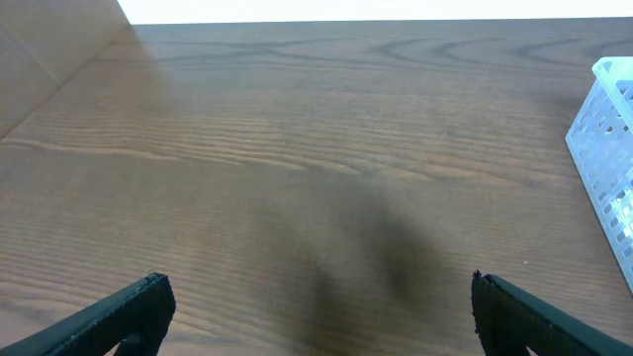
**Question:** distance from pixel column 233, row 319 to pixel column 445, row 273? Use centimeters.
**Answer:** About 18.2 cm.

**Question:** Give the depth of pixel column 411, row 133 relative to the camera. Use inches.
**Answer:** About 14.9 in.

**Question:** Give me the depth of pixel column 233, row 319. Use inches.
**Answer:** About 10.5 in.

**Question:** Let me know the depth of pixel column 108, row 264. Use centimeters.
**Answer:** About 31.0 cm.

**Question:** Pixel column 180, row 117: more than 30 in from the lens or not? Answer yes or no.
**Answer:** No.

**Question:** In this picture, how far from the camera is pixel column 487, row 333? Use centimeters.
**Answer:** About 8.8 cm.

